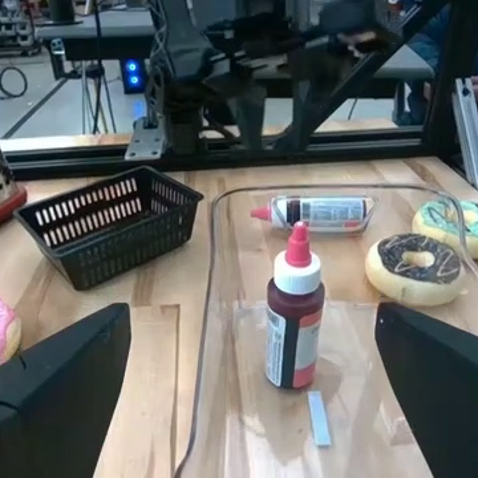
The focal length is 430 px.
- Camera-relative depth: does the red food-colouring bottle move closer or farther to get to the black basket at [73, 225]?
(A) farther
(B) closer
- (A)
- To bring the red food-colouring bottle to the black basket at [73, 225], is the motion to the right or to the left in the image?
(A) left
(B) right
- (A)
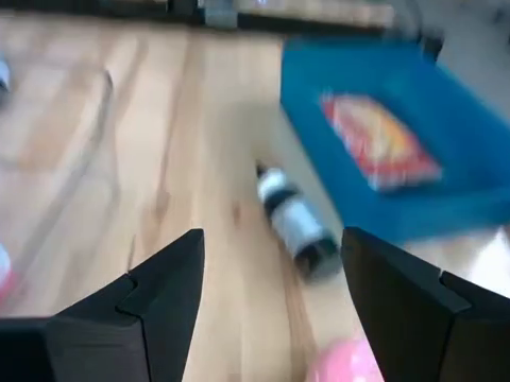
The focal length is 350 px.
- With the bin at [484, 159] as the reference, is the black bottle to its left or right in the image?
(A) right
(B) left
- (B)
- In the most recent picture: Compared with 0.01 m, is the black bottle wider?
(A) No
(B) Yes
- (B)
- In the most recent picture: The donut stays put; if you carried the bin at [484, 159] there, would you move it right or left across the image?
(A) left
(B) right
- (A)
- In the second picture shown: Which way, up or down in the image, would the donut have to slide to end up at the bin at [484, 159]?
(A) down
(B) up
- (B)
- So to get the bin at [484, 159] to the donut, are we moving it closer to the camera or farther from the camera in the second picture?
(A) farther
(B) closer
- (B)
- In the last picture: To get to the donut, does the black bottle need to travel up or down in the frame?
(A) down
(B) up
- (A)
